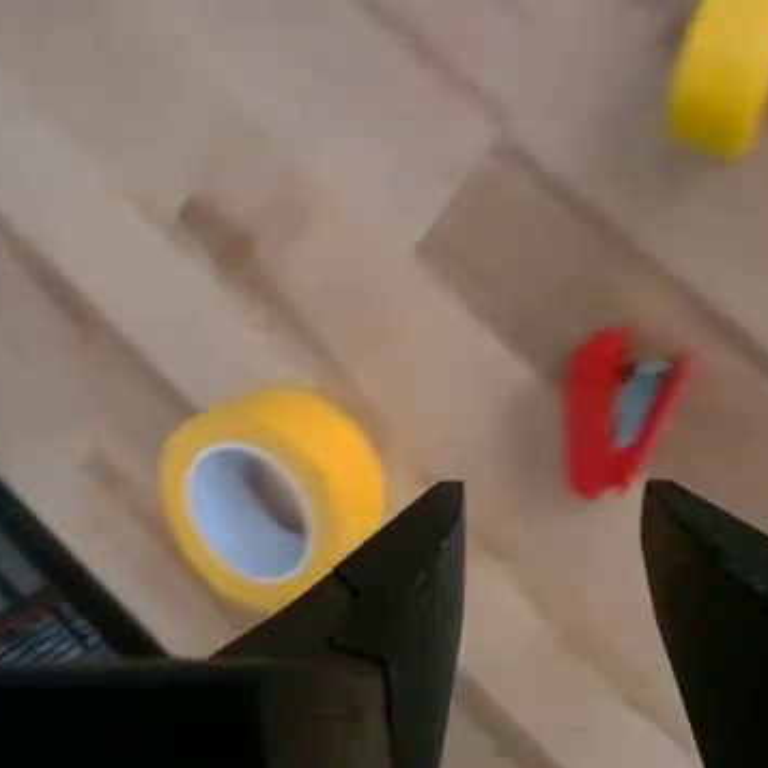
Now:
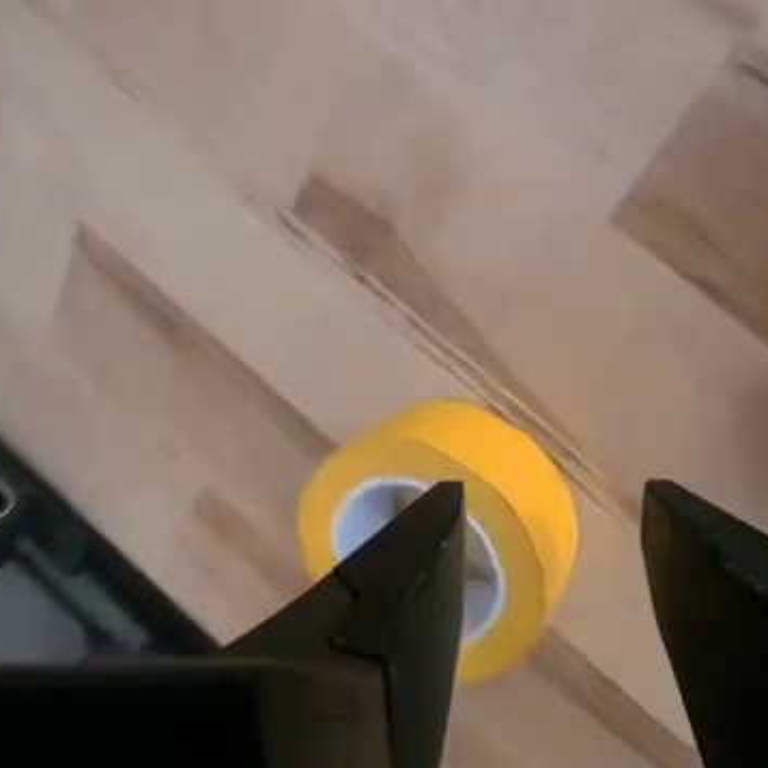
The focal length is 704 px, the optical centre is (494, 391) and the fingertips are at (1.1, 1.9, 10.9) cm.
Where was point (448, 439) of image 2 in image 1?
[283, 416]
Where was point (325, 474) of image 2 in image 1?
[186, 433]
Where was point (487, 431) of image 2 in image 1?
[317, 412]
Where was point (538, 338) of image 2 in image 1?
[361, 341]
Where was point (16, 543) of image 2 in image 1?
out of view
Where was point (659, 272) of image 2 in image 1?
[447, 298]
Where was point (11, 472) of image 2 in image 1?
out of view
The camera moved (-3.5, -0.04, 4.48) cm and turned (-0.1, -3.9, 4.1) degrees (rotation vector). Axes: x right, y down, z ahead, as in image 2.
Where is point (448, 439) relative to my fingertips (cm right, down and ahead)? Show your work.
Same point in image 1: (283, 416)
Lens distortion: small
Without the rotation = (283, 416) rotated by (0.1, 3.9, -4.1) degrees = (336, 427)
Shift in x = 336 - 448 = -112 px
Pixels from centre = 336 - 494 = -158 px
Depth = (focal length × move right - pixels from centre × move ahead) / shift = (704 × (-3.5) - (-158) × 4.48) / (-112) = (-2464 - (-707.84)) / (-112) = -1756.16 / (-112) = 15.7 cm
Right of the camera = (x - centre x) × depth / focal length = (448 - 494) × 15.7 / 704 = -1.0 cm
Down from the camera = (y - centre y) × depth / focal length = (439 - 391) × 15.7 / 704 = 1.1 cm
From the fingertips = (right, down, depth) - fingertips = (-1.0, 1.1, 15.7) - (1.1, 1.9, 10.9) = (-2.1, -0.8, 4.8) cm
Between the fingers? no
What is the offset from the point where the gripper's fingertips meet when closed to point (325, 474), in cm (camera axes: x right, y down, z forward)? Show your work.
Same point in image 1: (186, 433)
Lens distortion: small
Without the rotation = (186, 433) rotated by (0.1, 3.9, -4.1) degrees = (245, 450)
Shift in x = 245 - 325 = -80 px
Pixels from centre = 245 - 494 = -249 px
Depth = (focal length × move right - pixels from centre × move ahead) / shift = (704 × (-3.5) - (-249) × 4.48) / (-80) = (-2464 - (-1115.52)) / (-80) = -1348.48 / (-80) = 16.9 cm
Right of the camera = (x - centre x) × depth / focal length = (325 - 494) × 16.9 / 704 = -4.1 cm
Down from the camera = (y - centre y) × depth / focal length = (474 - 391) × 16.9 / 704 = 2.0 cm
From the fingertips = (right, down, depth) - fingertips = (-4.1, 2.0, 16.9) - (1.1, 1.9, 10.9) = (-5.2, 0.1, 6.0) cm
Between the fingers? no
